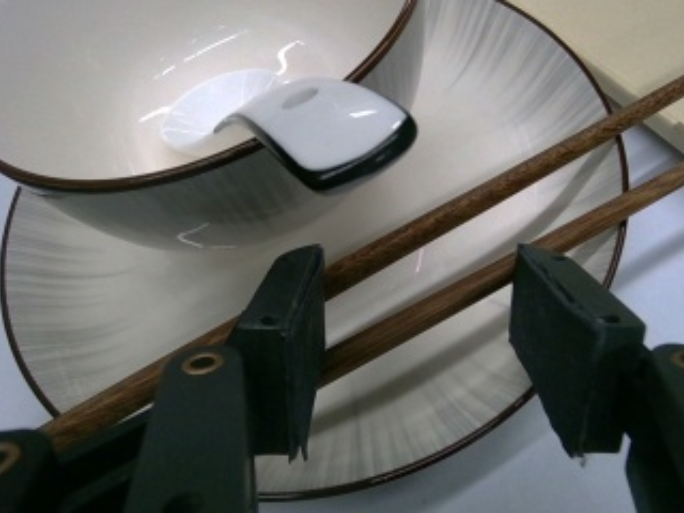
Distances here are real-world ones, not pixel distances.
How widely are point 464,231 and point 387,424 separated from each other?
64 mm

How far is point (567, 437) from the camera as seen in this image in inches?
2.83

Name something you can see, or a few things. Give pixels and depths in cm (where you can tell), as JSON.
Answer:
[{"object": "chopsticks", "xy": [550, 240]}, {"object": "white bowl", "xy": [80, 97], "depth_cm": 13.6}, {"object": "white spoon", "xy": [315, 118], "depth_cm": 6.6}, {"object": "plate", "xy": [516, 118], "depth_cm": 15.4}]

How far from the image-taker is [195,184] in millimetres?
88

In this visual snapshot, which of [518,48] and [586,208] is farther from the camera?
[518,48]

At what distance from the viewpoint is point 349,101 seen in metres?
0.066

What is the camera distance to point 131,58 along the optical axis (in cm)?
14.8

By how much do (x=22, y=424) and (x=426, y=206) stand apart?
14.3cm

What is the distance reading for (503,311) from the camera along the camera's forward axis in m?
0.127

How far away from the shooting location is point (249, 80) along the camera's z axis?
0.528 ft

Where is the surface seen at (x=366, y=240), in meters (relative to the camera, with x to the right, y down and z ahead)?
(0.008, -0.005, 0.150)

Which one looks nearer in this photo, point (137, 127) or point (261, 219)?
point (261, 219)

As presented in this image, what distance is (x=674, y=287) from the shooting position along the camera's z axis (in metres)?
0.129

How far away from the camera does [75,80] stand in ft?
0.447

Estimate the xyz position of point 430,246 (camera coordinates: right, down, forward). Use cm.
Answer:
(2.8, -0.3, 14.4)

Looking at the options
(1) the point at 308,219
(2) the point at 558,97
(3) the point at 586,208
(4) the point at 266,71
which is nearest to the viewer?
(1) the point at 308,219

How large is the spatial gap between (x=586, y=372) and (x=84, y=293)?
0.464ft

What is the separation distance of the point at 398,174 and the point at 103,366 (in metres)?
0.107
